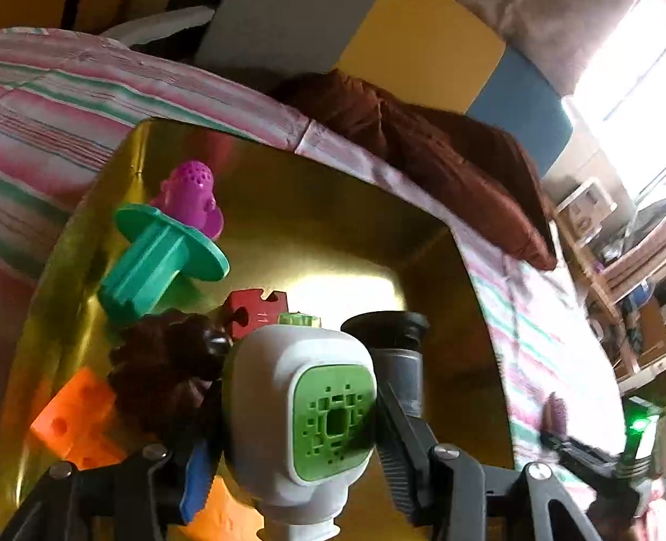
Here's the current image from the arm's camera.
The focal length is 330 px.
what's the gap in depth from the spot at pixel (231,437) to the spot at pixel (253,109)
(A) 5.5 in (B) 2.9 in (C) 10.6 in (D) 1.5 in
C

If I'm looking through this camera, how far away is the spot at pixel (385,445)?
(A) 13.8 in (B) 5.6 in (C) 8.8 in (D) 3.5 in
D

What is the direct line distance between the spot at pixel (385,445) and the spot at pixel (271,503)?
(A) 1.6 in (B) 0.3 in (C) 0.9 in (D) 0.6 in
A

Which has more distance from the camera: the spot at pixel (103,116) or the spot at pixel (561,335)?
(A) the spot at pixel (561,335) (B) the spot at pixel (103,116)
A

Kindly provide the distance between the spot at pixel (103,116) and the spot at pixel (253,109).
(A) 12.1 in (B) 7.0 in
B

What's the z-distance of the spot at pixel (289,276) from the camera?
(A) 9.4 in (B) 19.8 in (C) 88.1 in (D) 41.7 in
A

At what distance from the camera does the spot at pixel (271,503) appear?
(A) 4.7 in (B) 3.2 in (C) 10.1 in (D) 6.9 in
B

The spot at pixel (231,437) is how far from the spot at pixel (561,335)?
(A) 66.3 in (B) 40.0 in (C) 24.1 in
C

